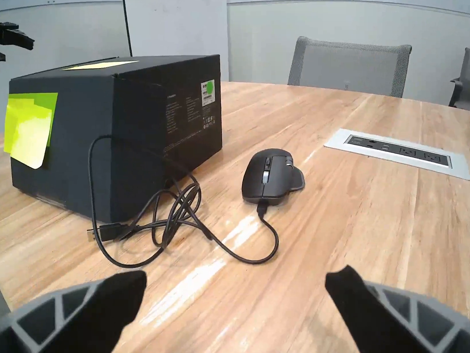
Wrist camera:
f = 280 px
Prompt: The box near (160,103) would vanish from the frame earliest under a pan in which direction, right or left? Format: JSON
Response: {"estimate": "right"}

Prompt: If the centre marker had to be moved to sit on the box near (160,103), should the marker go left or right? Format: JSON
Response: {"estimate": "left"}

